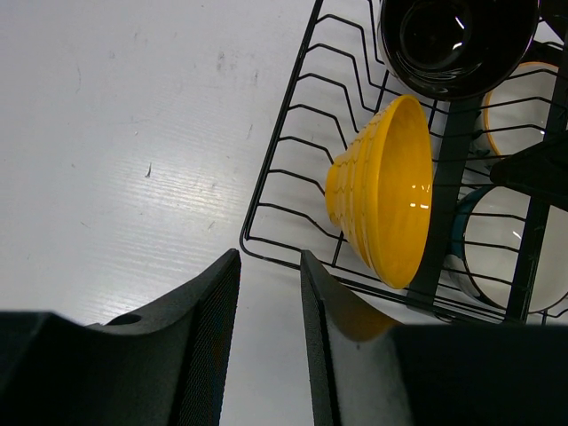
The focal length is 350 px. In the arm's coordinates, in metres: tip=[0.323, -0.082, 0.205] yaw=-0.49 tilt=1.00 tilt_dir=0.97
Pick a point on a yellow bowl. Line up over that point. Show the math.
Yellow bowl: at (393, 213)
Spot straight below the gripper: (245, 255)
Offset right in the picture ≈ 0.101 m
Offset up in the picture ≈ 0.032 m
Picture right, in the arm's axes = (cos(yaw), sin(yaw)) = (cos(-0.49), sin(-0.49)) = (0.882, -0.471)
Picture up, in the arm's axes = (-sin(yaw), cos(yaw)) = (0.471, 0.882)
Move = offset right × picture right + offset up × picture up = 0.101 × (0.882, -0.471) + 0.032 × (0.471, 0.882) = (0.104, -0.019) m
Goal = tip + move = (0.323, -0.082) + (0.104, -0.019) = (0.427, -0.101) m
Length of the move = √(0.104² + (-0.019)²) = 0.106 m
Lined up before moving (within 0.02 m)? 0.106 ≥ 0.02, so no
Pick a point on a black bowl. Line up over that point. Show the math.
Black bowl: at (450, 49)
Spot straight below the gripper: (245, 255)
Offset right in the picture ≈ 0.158 m
Offset up in the picture ≈ 0.171 m
Picture right, in the arm's axes = (cos(yaw), sin(yaw)) = (cos(-0.49), sin(-0.49)) = (0.882, -0.471)
Picture up, in the arm's axes = (-sin(yaw), cos(yaw)) = (0.471, 0.882)
Move = offset right × picture right + offset up × picture up = 0.158 × (0.882, -0.471) + 0.171 × (0.471, 0.882) = (0.220, 0.076) m
Goal = tip + move = (0.323, -0.082) + (0.220, 0.076) = (0.543, -0.006) m
Length of the move = √(0.220² + 0.076²) = 0.233 m
Lined up before moving (within 0.02 m)? 0.233 ≥ 0.02, so no
